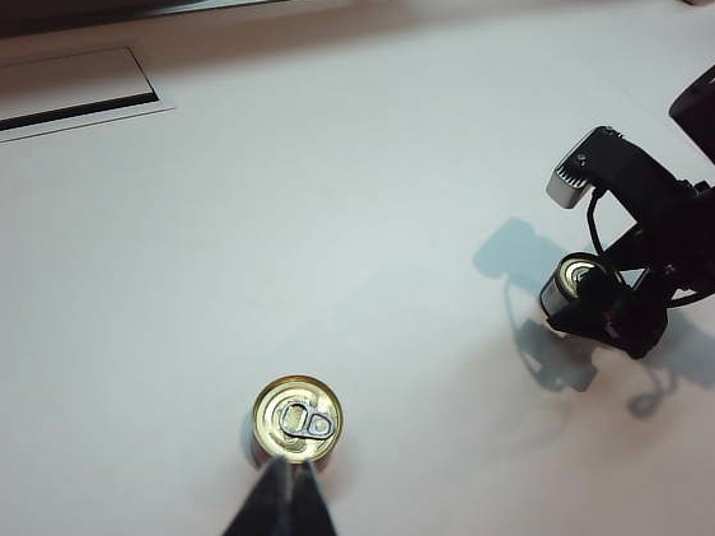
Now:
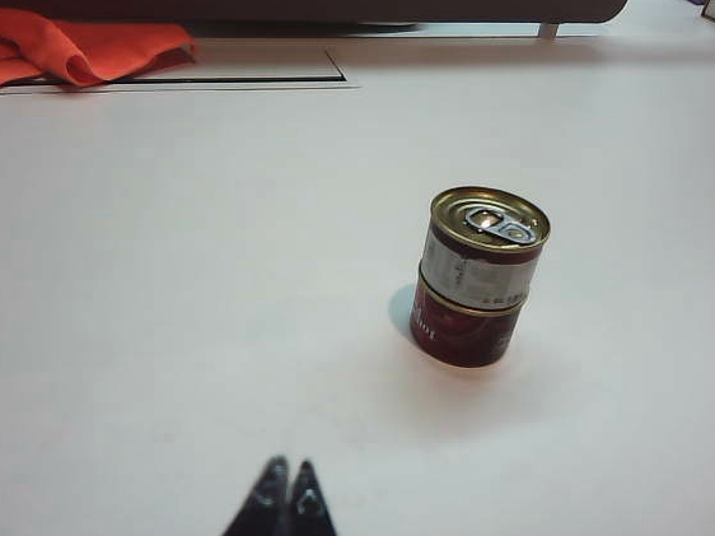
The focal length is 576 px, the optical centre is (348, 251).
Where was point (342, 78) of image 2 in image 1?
[154, 95]
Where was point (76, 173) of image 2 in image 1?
out of view
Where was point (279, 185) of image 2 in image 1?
[108, 285]
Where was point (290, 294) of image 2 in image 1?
[140, 436]
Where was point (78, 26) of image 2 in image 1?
out of view
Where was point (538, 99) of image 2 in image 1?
[355, 101]
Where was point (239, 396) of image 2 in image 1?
out of view
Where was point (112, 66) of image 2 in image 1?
out of view
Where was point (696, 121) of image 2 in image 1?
[493, 111]
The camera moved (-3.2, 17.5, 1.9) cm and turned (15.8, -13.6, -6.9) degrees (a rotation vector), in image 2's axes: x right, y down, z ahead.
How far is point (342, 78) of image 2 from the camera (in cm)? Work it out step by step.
In image 1: (154, 95)
Lens distortion: small
Corrected for the turn = (154, 95) rotated by (-15.8, 13.6, 6.9) degrees = (311, 249)
Disparity in y = 249 - 78 = 171 px
Pixels from centre = 249 - 251 = -2 px
Depth = (focal length * move down - pixels from centre * move ahead) / disparity = (576 * 17.5 - (-2) * 1.9) / 171 = (10080 - (-3.8)) / 171 = 10083.8 / 171 = 59.0 cm
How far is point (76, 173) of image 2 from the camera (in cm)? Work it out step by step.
In image 1: out of view, so can't triangulate
Depth by eye ~ 39.8 cm
